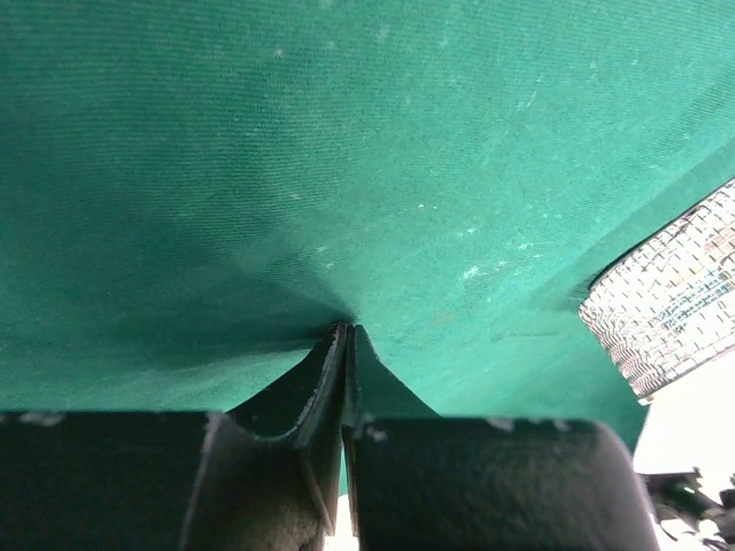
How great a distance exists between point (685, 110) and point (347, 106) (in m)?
0.12

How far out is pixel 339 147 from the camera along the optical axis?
0.08 metres

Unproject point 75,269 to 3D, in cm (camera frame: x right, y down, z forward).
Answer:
(-5.0, -0.2, 7.7)

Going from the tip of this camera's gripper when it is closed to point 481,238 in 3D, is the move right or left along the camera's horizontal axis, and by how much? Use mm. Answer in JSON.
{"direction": "right", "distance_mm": 42}

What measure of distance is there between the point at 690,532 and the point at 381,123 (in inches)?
34.08

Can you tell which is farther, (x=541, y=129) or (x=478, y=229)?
(x=478, y=229)

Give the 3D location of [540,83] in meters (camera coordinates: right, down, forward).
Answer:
(0.037, -0.042, 0.094)

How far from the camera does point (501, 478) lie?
0.100 feet

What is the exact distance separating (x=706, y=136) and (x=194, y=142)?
171 millimetres

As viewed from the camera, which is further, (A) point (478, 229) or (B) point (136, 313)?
(A) point (478, 229)

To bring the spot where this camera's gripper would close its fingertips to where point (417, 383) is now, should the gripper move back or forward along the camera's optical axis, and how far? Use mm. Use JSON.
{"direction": "forward", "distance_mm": 108}

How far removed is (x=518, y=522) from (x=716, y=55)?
14.2 centimetres

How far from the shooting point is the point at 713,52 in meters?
0.12

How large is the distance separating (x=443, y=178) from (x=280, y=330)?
6.2 centimetres

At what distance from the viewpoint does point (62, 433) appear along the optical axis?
0.106ft

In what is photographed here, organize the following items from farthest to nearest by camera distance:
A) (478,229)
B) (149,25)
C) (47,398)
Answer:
(478,229)
(47,398)
(149,25)

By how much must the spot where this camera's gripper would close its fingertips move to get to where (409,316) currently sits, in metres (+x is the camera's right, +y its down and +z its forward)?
(0.021, -0.004, 0.018)

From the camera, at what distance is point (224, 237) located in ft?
0.29

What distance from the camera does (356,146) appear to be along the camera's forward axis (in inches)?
3.34

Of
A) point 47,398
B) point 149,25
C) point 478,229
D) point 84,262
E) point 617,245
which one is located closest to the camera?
point 149,25

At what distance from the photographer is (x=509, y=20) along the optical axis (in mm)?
77

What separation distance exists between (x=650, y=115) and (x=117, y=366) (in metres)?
0.16

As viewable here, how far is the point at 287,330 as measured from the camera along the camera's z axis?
13.2 cm

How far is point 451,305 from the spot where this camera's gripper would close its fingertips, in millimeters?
49

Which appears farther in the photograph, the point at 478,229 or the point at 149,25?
the point at 478,229

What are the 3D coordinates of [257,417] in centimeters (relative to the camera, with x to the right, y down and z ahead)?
(-1.8, 2.2, 7.4)

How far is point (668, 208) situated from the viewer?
21.3 cm
